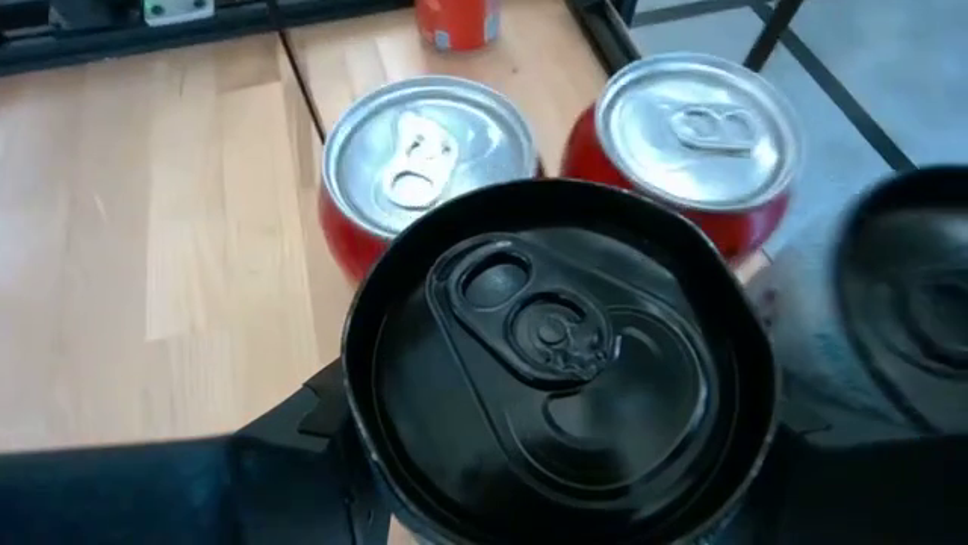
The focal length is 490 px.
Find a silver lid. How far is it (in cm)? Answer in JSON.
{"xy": [698, 129], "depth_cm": 13.0}
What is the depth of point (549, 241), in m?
0.081
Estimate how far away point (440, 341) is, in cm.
7.4
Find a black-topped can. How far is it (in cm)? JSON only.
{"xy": [560, 361], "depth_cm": 6.9}
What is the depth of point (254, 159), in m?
0.339
